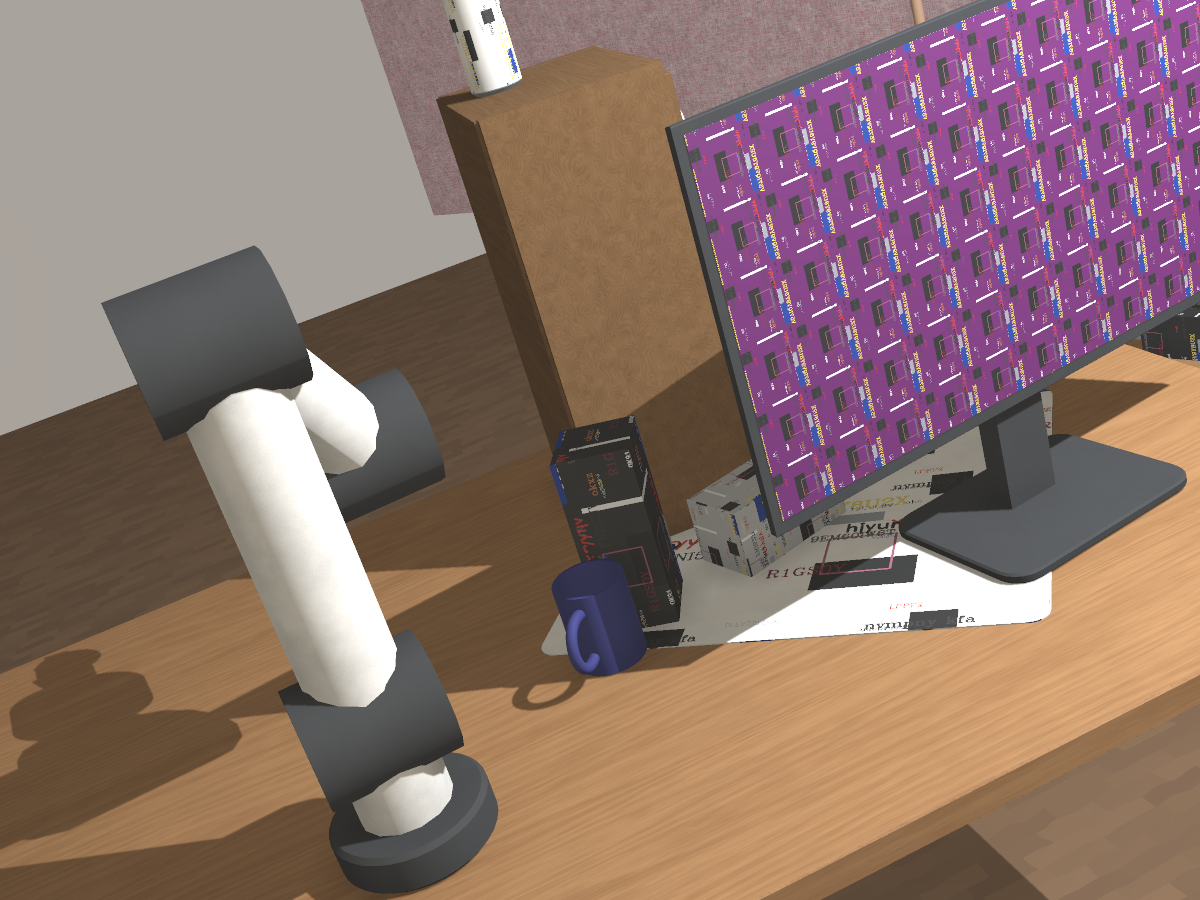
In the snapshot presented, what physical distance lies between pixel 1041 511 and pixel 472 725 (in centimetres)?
54.4

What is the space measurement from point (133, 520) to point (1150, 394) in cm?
337.0

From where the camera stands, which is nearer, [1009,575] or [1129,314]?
[1009,575]

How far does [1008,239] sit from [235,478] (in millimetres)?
665

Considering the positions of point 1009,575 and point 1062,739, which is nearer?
point 1062,739

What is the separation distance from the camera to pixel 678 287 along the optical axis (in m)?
1.306

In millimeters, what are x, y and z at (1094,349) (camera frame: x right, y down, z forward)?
(448, -91, 1222)

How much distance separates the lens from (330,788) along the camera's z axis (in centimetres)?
96.6

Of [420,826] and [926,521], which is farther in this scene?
[926,521]

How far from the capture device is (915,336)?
1.117 m

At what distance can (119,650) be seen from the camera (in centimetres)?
152.1

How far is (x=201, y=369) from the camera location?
2.844 feet

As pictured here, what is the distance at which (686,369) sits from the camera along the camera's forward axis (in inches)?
52.63

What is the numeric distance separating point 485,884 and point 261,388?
1.306 ft

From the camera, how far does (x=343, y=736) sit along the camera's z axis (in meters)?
0.964

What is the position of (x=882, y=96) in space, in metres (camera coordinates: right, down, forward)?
(0.219, -0.274, 1.044)

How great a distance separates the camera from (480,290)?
5326 mm
